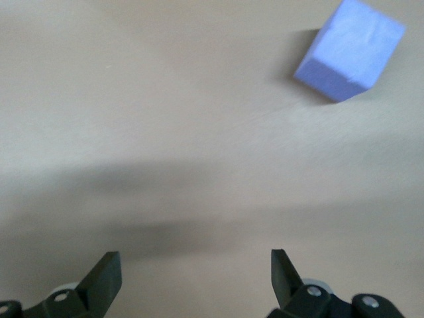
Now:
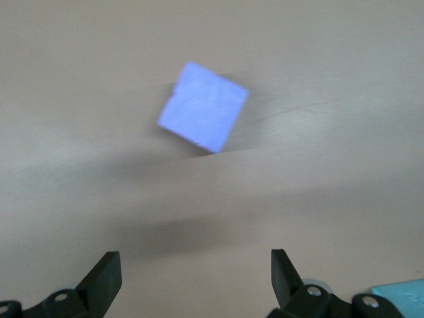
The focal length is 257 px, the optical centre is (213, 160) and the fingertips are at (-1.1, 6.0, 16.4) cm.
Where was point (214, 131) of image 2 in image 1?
[368, 67]
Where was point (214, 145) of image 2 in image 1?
[368, 79]
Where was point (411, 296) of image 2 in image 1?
out of view
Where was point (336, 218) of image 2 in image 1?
out of view
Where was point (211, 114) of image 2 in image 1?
[366, 50]
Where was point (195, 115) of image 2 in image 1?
[349, 50]
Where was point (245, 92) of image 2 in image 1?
[403, 28]
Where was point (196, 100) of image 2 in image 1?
[351, 35]
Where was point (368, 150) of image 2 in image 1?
out of view
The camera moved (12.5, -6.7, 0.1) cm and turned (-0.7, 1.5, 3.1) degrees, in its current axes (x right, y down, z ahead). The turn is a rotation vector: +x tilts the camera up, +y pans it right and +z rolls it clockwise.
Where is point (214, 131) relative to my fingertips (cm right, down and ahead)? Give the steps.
In image 1: (368, 67)
Lens distortion: small
With the camera's turn undone = (368, 67) rotated by (0.7, -1.5, -3.1) degrees = (354, 57)
Shift in x = 354 - 214 = 140 px
Pixels from centre = 354 - 213 = 141 px
Depth = (focal length * move right - pixels from centre * move ahead) / shift = (257 * 12.5 - 141 * 0.1) / 140 = (3212.5 - 14.1) / 140 = 3198.4 / 140 = 22.8 cm
Right of the camera = (x - centre x) * depth / focal length = (214 - 213) * 22.8 / 257 = 0.1 cm
Down from the camera = (y - centre y) * depth / focal length = (131 - 160) * 22.8 / 257 = -2.6 cm
Offset = (right, down, depth) - fingertips = (0.1, -2.6, 22.8) - (-1.1, 6.0, 16.4) = (1.2, -8.6, 6.4) cm
Between the fingers? no
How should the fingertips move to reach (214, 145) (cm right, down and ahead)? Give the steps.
In image 1: (368, 79)
Lens distortion: small
With the camera's turn undone = (368, 79) rotated by (0.7, -1.5, -3.1) degrees = (355, 69)
Shift in x = 355 - 214 = 141 px
Pixels from centre = 355 - 213 = 142 px
Depth = (focal length * move right - pixels from centre * move ahead) / shift = (257 * 12.5 - 142 * 0.1) / 141 = (3212.5 - 14.2) / 141 = 3198.3 / 141 = 22.7 cm
Right of the camera = (x - centre x) * depth / focal length = (214 - 213) * 22.7 / 257 = 0.1 cm
Down from the camera = (y - centre y) * depth / focal length = (145 - 160) * 22.7 / 257 = -1.3 cm
Offset = (right, down, depth) - fingertips = (0.1, -1.3, 22.7) - (-1.1, 6.0, 16.4) = (1.2, -7.3, 6.3) cm
Between the fingers? no
